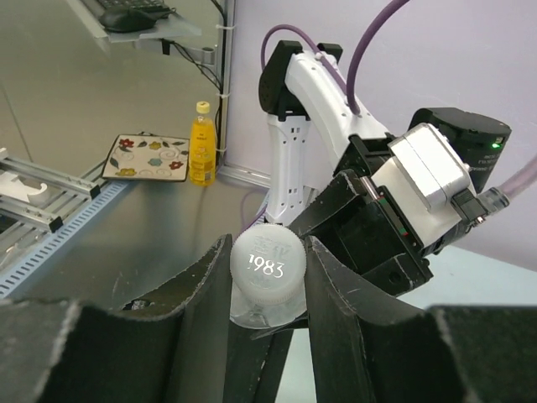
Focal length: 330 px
(1) In a depth map where nearer surfaces are rendered brighter, which of the small round white plastic cap at pixel (267, 252) or the small slim bottle at pixel (202, 159) would appear brighter?
Solution: The small round white plastic cap
(2) Scanning this photo from top to bottom, which do you reach first, the small slim bottle at pixel (202, 159) or the small round white plastic cap at pixel (267, 252)?
Solution: The small slim bottle
